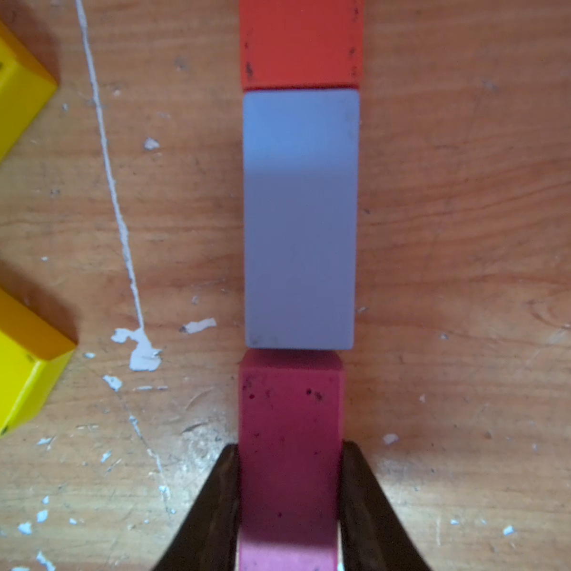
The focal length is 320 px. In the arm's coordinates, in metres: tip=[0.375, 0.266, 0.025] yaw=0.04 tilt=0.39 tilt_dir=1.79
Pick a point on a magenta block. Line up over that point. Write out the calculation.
Magenta block: at (290, 410)
Spot straight below the gripper: (293, 460)
Gap right in the picture ~ 0.000 m
Gap up in the picture ~ 0.019 m
Picture right, in the arm's axes = (cos(yaw), sin(yaw)) = (cos(0.04), sin(0.04)) = (0.999, 0.040)
Picture up, in the arm's axes = (-sin(yaw), cos(yaw)) = (-0.040, 0.999)
Move = gap right * picture right + gap up * picture up = 0.000 * (0.999, 0.040) + 0.019 * (-0.040, 0.999) = (-0.001, 0.019) m
New position = tip + move = (0.375, 0.266) + (-0.001, 0.019) = (0.374, 0.285) m
Distance to move = sqrt((-0.001)**2 + 0.019**2) = 0.019 m
Already lined up (within 0.02 m)? 0.019 < 0.02, so yes
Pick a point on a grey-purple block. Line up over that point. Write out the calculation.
Grey-purple block: at (300, 217)
Spot straight below the gripper: (293, 460)
Gap right in the picture ~ 0.002 m
Gap up in the picture ~ 0.065 m
Picture right, in the arm's axes = (cos(yaw), sin(yaw)) = (cos(0.04), sin(0.04)) = (0.999, 0.040)
Picture up, in the arm's axes = (-sin(yaw), cos(yaw)) = (-0.040, 0.999)
Move = gap right * picture right + gap up * picture up = 0.002 * (0.999, 0.040) + 0.065 * (-0.040, 0.999) = (-0.001, 0.065) m
New position = tip + move = (0.375, 0.266) + (-0.001, 0.065) = (0.374, 0.331) m
Distance to move = sqrt((-0.001)**2 + 0.065**2) = 0.065 m
Already lined up (within 0.02 m)? 0.065 >= 0.02, so no
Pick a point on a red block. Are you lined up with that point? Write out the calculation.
Red block: at (302, 44)
Spot straight below the gripper: (293, 460)
Gap right in the picture ~ 0.002 m
Gap up in the picture ~ 0.103 m
Picture right, in the arm's axes = (cos(yaw), sin(yaw)) = (cos(0.04), sin(0.04)) = (0.999, 0.040)
Picture up, in the arm's axes = (-sin(yaw), cos(yaw)) = (-0.040, 0.999)
Move = gap right * picture right + gap up * picture up = 0.002 * (0.999, 0.040) + 0.103 * (-0.040, 0.999) = (-0.002, 0.103) m
New position = tip + move = (0.375, 0.266) + (-0.002, 0.103) = (0.373, 0.369) m
Distance to move = sqrt((-0.002)**2 + 0.103**2) = 0.103 m
Lined up (within 0.02 m)? 0.103 >= 0.02, so no
